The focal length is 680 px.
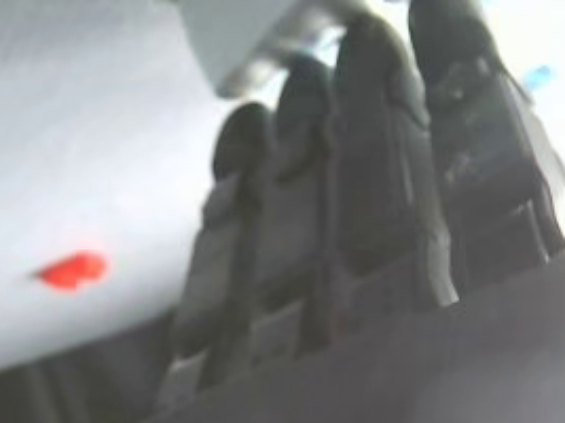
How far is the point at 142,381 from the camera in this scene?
805mm

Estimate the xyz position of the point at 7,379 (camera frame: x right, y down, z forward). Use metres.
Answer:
(-0.302, 0.185, 0.735)

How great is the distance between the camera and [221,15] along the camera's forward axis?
0.516ft

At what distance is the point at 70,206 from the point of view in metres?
0.306

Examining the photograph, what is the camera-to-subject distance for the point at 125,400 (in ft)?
2.599

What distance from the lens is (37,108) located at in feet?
0.664

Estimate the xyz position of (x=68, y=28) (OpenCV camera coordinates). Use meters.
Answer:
(-0.053, -0.045, 0.169)

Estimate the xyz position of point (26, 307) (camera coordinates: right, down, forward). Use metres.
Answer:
(-0.180, 0.068, 0.474)

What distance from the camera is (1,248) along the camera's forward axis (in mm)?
321

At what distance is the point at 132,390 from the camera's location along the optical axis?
797mm

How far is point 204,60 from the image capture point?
163mm

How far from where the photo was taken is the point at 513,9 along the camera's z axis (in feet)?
0.658
